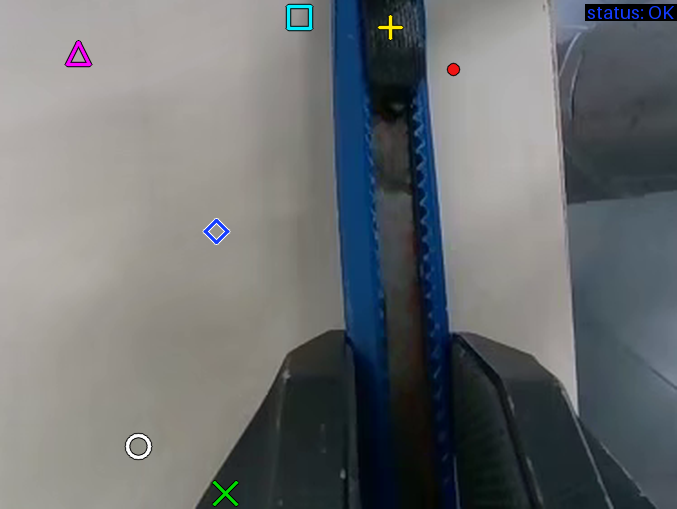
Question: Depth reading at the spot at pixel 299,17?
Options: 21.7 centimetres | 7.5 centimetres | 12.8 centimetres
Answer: 12.8 centimetres

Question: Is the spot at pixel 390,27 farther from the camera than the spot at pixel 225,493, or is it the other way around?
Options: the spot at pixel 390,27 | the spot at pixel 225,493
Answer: the spot at pixel 390,27

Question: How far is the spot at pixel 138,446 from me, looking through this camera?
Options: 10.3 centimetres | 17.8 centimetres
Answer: 10.3 centimetres

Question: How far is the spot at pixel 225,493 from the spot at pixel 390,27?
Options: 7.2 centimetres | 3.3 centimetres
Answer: 7.2 centimetres

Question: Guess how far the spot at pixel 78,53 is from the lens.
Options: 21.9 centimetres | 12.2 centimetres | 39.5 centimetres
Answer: 12.2 centimetres

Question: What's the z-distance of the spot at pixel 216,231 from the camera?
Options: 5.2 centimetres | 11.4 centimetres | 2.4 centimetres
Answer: 11.4 centimetres

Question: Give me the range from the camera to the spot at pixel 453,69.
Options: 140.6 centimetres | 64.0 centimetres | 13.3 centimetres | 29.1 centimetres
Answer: 13.3 centimetres

